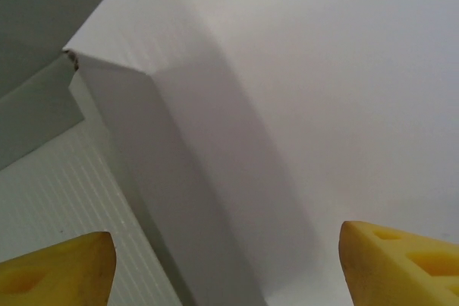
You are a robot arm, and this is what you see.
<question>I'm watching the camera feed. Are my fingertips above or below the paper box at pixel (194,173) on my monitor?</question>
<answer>below</answer>
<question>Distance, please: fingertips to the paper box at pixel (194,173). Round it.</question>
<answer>3 cm</answer>
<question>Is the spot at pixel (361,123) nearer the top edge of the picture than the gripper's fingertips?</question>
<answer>yes</answer>
